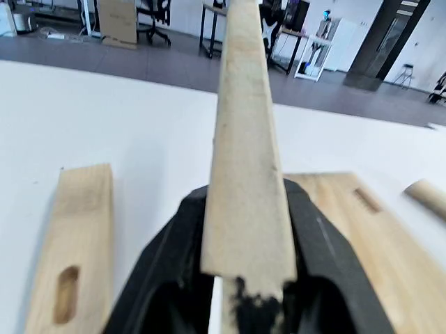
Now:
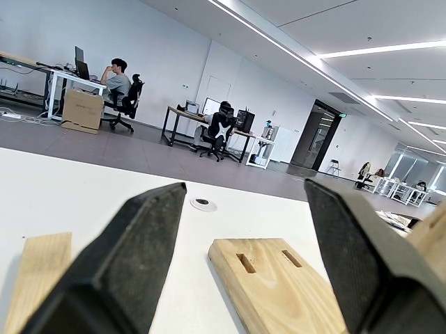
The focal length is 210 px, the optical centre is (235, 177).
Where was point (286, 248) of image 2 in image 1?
[359, 184]
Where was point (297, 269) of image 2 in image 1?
[374, 215]
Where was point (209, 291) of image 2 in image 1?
hidden
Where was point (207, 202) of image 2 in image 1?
hidden
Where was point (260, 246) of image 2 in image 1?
[327, 183]
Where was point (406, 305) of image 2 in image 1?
on the gripper
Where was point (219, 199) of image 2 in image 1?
hidden
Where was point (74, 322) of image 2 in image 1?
on the gripper
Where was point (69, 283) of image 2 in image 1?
on the gripper
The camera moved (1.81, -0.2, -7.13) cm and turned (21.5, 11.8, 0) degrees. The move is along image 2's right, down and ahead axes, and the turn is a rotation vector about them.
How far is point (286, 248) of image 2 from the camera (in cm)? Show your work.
Same point in image 1: (359, 184)
Lens distortion: small
With the camera's turn undone = (359, 184) rotated by (-21.5, -11.8, 0) degrees = (314, 263)
Parallax in x = 314 - 286 = 28 px
Pixels from centre = 314 - 235 = 79 px
Depth = (focal length × move right - pixels from centre × move ahead) / parallax = (210 × 1.81 - 79 × (-7.13)) / 28 = (380.1 - (-563.27)) / 28 = 943.37 / 28 = 33.7 cm
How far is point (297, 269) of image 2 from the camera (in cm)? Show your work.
Same point in image 1: (374, 215)
Lens distortion: small
With the camera's turn undone = (374, 215) rotated by (-21.5, -11.8, 0) degrees = (333, 297)
Parallax in x = 333 - 297 = 36 px
Pixels from centre = 333 - 235 = 98 px
Depth = (focal length × move right - pixels from centre × move ahead) / parallax = (210 × 1.81 - 98 × (-7.13)) / 36 = (380.1 - (-698.74)) / 36 = 1078.84 / 36 = 30.0 cm
